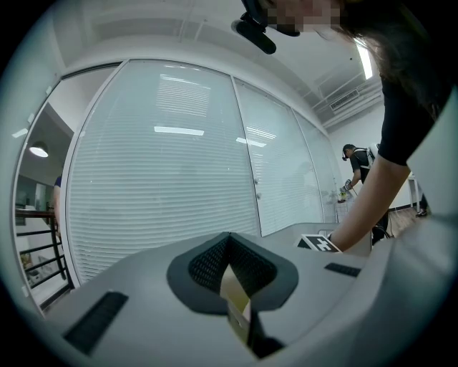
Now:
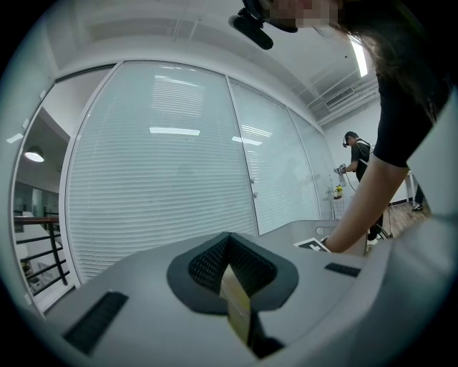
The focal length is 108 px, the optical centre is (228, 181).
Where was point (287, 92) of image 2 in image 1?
[292, 94]
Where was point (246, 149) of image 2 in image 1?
[250, 150]
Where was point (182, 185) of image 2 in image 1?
[185, 184]
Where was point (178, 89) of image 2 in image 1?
[183, 89]
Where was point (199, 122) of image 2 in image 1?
[203, 121]
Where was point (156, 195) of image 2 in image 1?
[159, 193]
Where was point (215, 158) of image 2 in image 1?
[219, 157]
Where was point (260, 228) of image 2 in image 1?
[262, 229]
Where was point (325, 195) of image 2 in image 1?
[329, 198]
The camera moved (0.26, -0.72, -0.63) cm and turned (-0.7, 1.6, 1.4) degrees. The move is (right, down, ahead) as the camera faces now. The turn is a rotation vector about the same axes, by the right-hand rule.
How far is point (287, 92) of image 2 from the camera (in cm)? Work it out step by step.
Match in image 1: (292, 94)
Lens distortion: too large to triangulate
Depth by eye ≈ 176.3 cm
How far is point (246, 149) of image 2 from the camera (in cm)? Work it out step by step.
Match in image 1: (250, 150)
Lens distortion: small
Corrected for the turn = (250, 150) rotated by (0.7, -1.6, -1.4) degrees = (246, 148)
Disparity in y = 148 − 149 = -1 px, too small to triangulate
Depth by eye ≈ 75.4 cm
